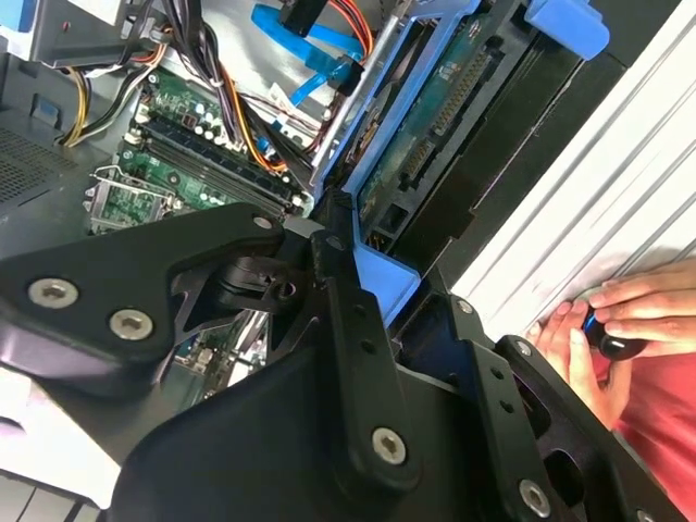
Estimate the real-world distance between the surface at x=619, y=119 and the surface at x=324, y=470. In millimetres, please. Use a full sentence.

The estimated distance from the surface at x=324, y=470 to the surface at x=619, y=119 is 420 mm.

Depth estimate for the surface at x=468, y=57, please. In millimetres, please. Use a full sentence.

The surface at x=468, y=57 lies at roughly 116 mm from the camera.

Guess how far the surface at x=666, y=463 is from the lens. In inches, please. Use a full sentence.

From the viewpoint of this photo, the surface at x=666, y=463 is 24.0 in away.

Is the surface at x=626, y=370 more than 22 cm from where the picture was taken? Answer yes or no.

yes

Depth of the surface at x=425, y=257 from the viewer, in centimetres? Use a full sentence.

Looking through the camera, the surface at x=425, y=257 is about 13.3 cm away.

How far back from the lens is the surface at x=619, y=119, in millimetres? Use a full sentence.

From where the picture was taken, the surface at x=619, y=119 is about 371 mm away.

